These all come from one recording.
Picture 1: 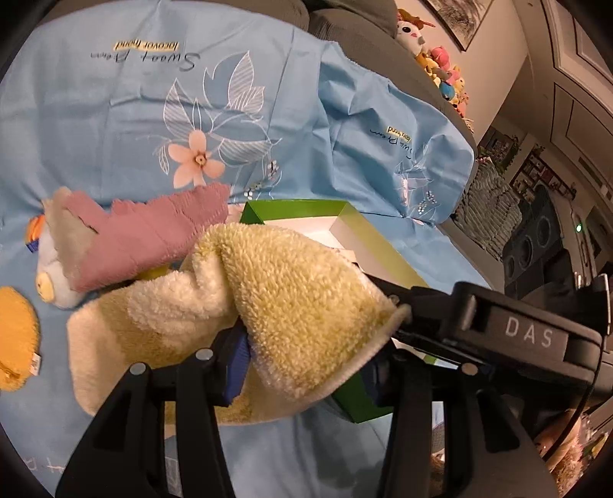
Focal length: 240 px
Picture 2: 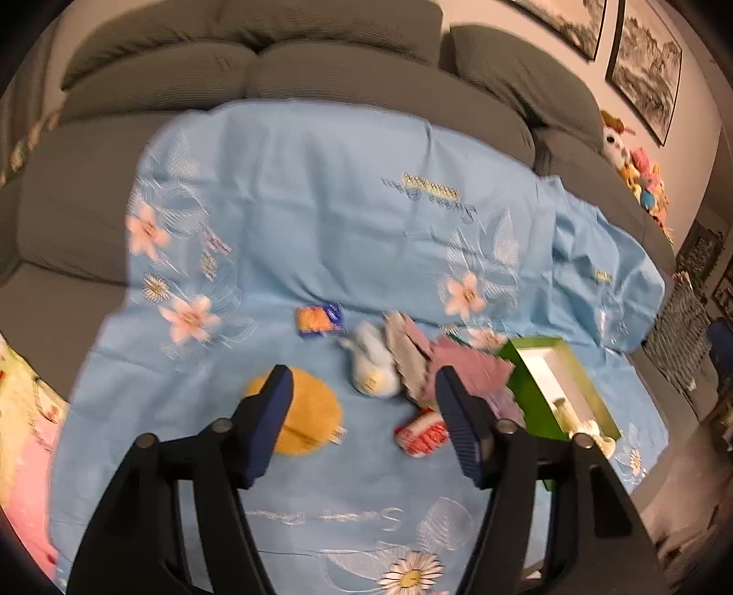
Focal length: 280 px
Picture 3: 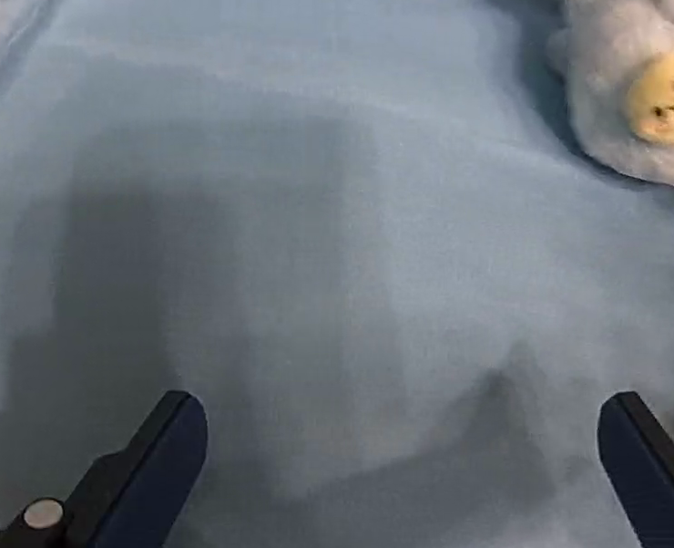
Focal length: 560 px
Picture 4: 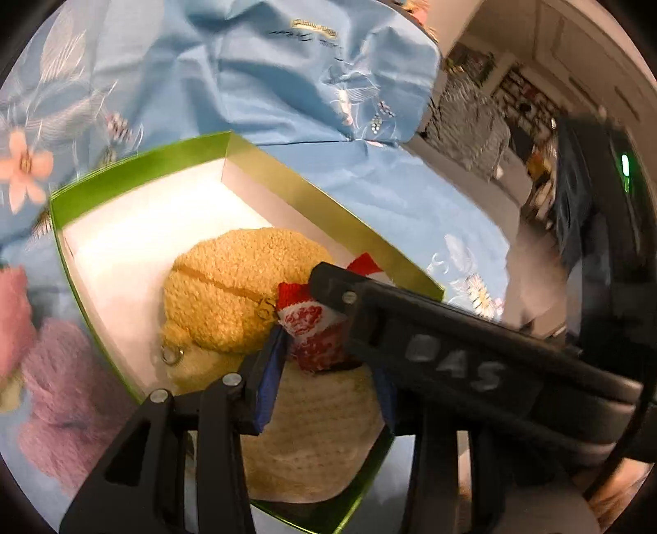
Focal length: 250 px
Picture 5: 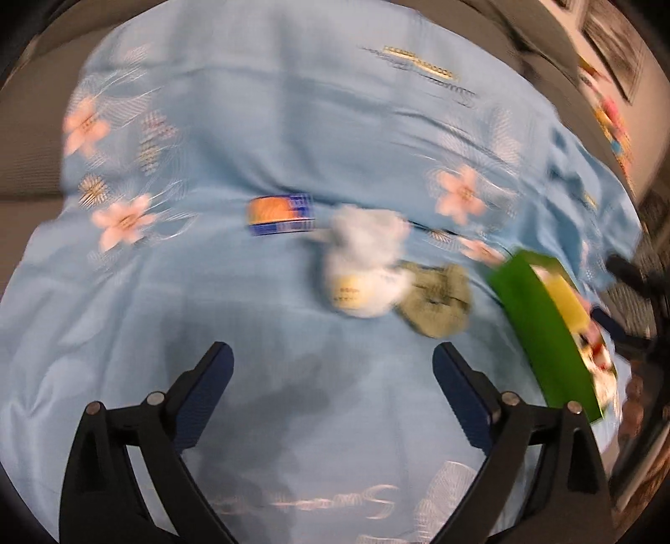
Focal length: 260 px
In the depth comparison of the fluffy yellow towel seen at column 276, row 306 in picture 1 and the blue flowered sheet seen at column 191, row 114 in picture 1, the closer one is the fluffy yellow towel.
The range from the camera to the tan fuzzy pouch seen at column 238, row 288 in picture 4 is 13 cm.
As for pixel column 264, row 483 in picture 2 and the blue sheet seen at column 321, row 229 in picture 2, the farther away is the blue sheet seen at column 321, row 229 in picture 2.
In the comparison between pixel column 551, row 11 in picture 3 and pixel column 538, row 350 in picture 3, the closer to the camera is pixel column 538, row 350 in picture 3.
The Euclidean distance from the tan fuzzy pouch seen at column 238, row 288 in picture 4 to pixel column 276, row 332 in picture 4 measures 4 cm.
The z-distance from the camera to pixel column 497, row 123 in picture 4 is 87 cm.
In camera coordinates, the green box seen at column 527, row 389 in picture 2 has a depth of 38 cm.
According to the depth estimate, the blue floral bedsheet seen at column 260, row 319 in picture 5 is 23 cm from the camera.
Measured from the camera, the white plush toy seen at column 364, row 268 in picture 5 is 21 cm away.
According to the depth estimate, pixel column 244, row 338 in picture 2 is 41 cm from the camera.
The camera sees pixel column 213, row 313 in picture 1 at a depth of 10 cm.
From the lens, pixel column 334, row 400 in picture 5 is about 19 cm away.
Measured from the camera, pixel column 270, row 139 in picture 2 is 37 cm away.
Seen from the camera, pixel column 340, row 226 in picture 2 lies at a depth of 44 cm.
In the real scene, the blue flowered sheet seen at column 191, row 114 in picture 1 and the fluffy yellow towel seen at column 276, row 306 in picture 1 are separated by 31 cm, point to point.
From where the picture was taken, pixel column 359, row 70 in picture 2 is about 44 cm away.
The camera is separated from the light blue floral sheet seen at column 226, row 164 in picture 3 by 16 cm.
